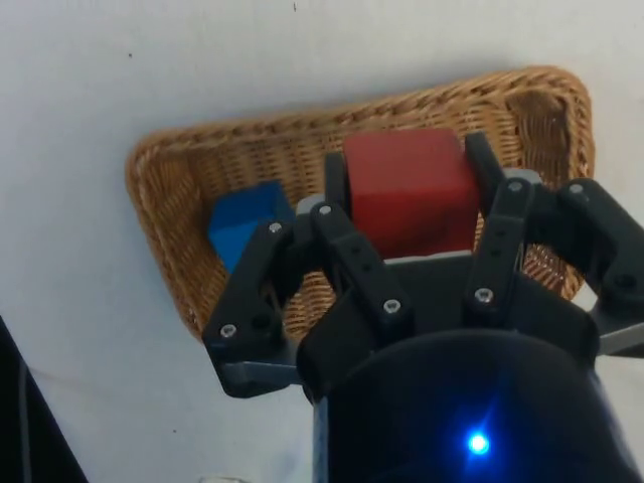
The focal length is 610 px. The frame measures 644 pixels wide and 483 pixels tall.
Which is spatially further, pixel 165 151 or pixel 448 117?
pixel 448 117

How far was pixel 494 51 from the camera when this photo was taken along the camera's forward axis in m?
0.407

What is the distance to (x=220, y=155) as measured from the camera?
44.0 centimetres

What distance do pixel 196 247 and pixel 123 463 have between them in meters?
0.354

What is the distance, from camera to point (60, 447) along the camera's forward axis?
75.2 centimetres

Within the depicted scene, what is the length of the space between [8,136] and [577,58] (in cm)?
39.9

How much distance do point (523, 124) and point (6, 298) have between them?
1.473 ft

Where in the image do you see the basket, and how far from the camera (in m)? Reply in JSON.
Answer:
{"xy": [160, 212], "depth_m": 0.416}

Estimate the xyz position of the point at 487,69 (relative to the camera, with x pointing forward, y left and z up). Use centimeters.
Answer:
(41.5, -11.0, 12.3)

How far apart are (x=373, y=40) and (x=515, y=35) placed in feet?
0.302

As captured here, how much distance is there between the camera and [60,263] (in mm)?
516

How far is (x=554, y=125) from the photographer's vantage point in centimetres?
39.3

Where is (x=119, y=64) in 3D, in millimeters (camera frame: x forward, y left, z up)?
(412, 137, 125)

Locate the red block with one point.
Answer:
(409,191)

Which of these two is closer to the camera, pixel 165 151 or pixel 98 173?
pixel 165 151

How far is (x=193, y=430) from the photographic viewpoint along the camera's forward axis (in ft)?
2.139

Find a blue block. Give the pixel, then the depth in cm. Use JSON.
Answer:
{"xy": [245, 226], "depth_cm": 41.2}

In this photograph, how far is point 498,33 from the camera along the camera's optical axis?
400 millimetres

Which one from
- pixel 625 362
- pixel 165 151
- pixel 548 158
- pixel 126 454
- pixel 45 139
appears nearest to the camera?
pixel 165 151

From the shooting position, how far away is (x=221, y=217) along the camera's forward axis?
16.88 inches
